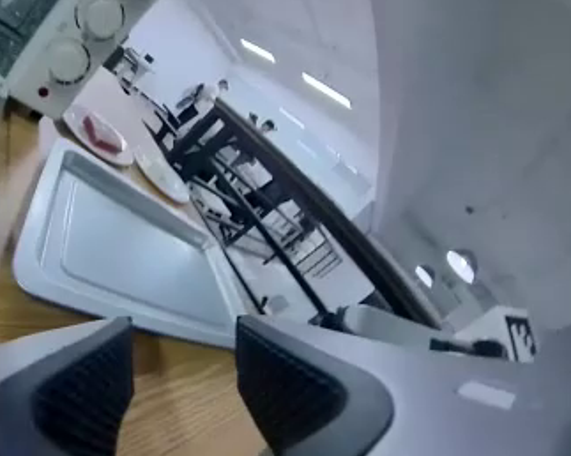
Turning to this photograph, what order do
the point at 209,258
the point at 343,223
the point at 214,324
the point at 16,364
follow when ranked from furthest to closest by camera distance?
the point at 343,223
the point at 209,258
the point at 214,324
the point at 16,364

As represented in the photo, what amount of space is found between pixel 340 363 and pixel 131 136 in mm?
600

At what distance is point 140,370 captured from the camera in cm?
17.7

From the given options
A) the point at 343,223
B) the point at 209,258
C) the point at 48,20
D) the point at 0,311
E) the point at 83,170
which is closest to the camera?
the point at 0,311

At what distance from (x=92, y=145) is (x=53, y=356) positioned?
363mm

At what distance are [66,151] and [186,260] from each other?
221 millimetres

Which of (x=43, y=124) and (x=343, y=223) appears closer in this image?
(x=43, y=124)

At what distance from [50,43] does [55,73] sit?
0.111 feet

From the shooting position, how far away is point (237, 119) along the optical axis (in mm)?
1107

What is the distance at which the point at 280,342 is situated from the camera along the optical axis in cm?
9.8

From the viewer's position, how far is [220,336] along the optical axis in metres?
0.288

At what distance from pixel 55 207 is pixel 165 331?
157 mm

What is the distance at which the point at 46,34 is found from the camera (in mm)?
151

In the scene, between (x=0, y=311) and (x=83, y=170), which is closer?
(x=0, y=311)

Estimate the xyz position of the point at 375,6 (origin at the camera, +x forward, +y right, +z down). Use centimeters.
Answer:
(144.8, 68.9, -135.4)

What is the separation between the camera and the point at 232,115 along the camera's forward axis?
1.118 m

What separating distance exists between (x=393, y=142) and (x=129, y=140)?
308.3 cm

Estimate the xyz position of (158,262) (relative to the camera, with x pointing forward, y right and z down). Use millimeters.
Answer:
(295, -148, 45)

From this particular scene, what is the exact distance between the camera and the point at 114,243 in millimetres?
240

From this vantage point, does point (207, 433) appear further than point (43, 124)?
No

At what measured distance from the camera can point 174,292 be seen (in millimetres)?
287

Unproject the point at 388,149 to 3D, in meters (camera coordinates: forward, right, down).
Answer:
(3.234, 1.254, -0.894)

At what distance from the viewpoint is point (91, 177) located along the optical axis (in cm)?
26.1
